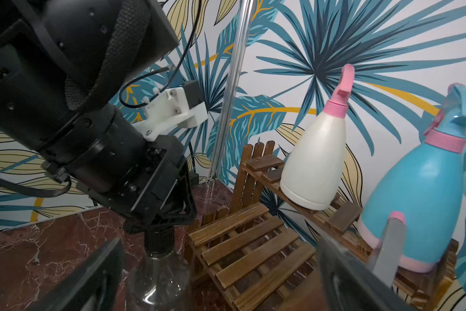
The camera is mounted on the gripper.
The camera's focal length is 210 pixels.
Query: If the blue bottle seen at (x=420, y=188) drifted to the left in the image and the cream-white bottle seen at (x=312, y=171) didn't move, would the two get closer horizontally?
A: yes
B: no
Result: A: yes
Query: Nudging the cream-white bottle seen at (x=312, y=171) so it sits further from the image's vertical centre line means moving it which way, right or left?
A: right
B: left
Result: A: right
Query: Hand placement for shoving the blue bottle seen at (x=420, y=188) toward the gripper: right or left side of it, from the camera's view?
A: left
B: right
Result: B: right
